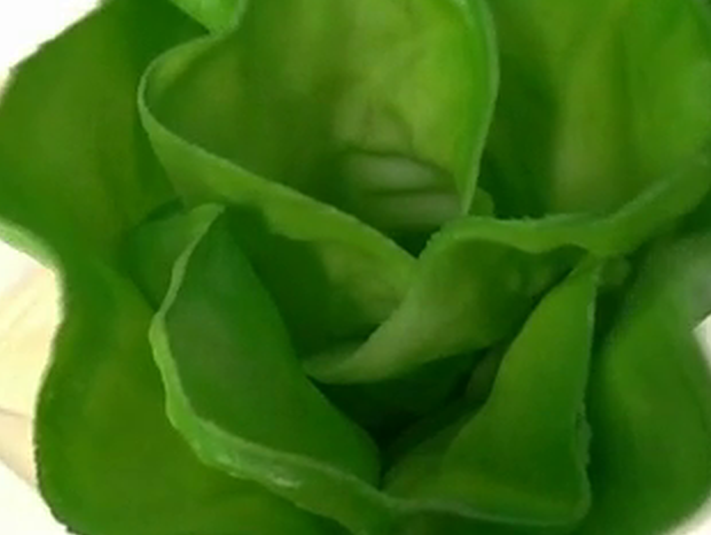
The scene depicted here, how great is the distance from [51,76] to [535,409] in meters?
0.072

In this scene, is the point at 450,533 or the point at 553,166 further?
the point at 553,166

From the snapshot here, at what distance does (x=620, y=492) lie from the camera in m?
0.089

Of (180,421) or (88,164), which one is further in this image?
(88,164)

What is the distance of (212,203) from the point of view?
0.344 feet

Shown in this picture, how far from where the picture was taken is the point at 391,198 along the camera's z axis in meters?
0.114

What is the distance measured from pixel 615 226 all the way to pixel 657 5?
2.9 centimetres

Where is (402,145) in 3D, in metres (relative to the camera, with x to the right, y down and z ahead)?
(0.006, -0.015, 0.113)

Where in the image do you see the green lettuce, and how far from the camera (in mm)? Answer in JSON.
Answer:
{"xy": [397, 272], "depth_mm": 102}

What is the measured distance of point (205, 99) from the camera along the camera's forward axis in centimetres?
10.9

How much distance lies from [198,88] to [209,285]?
0.98 inches

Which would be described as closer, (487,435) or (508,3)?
(487,435)

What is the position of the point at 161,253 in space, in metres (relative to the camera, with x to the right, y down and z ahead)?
(-0.022, -0.001, 0.105)

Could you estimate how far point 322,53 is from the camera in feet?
0.370

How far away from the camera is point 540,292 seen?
10.0 cm

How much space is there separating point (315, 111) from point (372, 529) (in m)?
0.053

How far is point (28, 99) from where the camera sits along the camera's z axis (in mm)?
113

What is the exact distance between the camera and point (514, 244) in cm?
9.6
